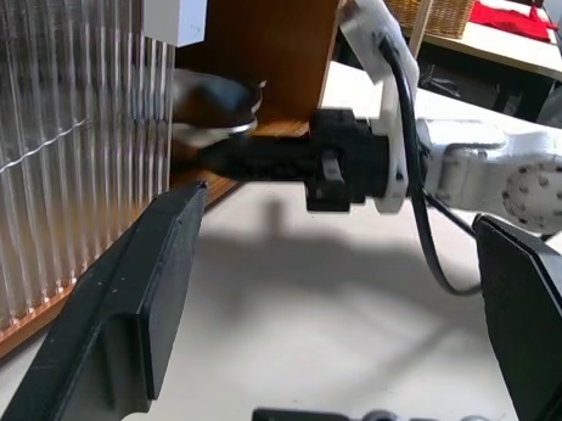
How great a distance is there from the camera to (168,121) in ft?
0.843

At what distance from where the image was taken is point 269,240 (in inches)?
13.12

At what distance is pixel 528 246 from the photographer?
0.286ft

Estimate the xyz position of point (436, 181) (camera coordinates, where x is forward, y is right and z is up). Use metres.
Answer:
(0.297, 0.098, 0.018)

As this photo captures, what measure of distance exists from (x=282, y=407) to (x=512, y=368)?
167mm

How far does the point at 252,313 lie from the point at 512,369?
8.02 inches

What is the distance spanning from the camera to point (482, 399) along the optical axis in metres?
0.254

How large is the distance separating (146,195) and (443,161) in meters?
0.177

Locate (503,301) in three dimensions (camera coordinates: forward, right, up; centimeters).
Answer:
(9.4, 4.4, -1.8)

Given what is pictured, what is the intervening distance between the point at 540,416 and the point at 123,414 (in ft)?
0.224

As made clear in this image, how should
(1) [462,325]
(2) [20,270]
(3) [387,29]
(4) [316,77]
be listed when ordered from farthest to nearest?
(4) [316,77], (1) [462,325], (3) [387,29], (2) [20,270]

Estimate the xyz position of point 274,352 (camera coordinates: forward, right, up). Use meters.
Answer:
(0.262, -0.003, -0.075)

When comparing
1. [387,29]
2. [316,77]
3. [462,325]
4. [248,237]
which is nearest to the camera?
[387,29]

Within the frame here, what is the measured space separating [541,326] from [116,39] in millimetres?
191

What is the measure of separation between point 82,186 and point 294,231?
0.160 m

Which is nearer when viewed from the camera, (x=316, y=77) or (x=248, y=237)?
(x=248, y=237)

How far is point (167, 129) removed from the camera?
10.22 inches

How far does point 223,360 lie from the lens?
0.830 ft

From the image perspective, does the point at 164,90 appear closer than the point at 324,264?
Yes

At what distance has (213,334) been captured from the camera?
265 millimetres

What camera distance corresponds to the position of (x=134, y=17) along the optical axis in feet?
0.673

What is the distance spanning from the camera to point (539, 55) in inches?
39.37

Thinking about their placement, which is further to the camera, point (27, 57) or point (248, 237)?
point (248, 237)
